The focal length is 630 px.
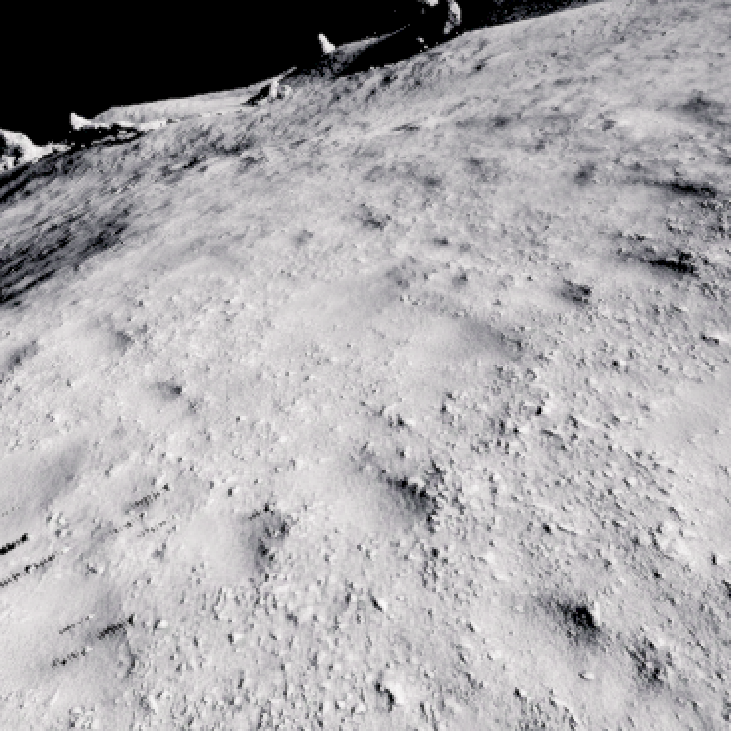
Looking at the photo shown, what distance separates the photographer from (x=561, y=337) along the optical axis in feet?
19.3

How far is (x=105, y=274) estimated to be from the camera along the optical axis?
9.40 meters

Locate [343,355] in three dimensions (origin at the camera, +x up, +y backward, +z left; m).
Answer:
(0.07, -6.23, 0.22)

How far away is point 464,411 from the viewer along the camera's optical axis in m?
5.18

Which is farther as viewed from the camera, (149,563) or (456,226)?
(456,226)

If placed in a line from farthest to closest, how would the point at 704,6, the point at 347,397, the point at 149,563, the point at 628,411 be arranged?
the point at 704,6 > the point at 347,397 > the point at 628,411 > the point at 149,563

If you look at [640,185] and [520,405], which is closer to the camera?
[520,405]

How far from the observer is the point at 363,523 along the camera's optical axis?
4.27 meters

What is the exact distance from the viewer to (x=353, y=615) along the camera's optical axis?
3655 mm

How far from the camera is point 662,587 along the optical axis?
355 centimetres

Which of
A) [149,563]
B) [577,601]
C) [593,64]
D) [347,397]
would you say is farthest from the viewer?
[593,64]

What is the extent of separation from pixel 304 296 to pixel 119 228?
286 inches

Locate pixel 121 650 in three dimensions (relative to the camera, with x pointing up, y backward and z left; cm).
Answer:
(-175, -366, 149)

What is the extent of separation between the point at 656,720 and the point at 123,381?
5.33 metres

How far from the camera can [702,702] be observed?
3.00 metres

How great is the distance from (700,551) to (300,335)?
13.9 ft

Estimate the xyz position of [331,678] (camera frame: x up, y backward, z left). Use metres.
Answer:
(-1.73, -3.32, 0.19)

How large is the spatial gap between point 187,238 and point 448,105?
11.8 meters

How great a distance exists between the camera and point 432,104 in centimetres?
2095

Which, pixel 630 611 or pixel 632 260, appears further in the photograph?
pixel 632 260

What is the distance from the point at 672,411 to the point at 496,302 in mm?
2333

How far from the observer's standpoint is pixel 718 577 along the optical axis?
140 inches

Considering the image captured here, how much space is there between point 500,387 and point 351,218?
205 inches
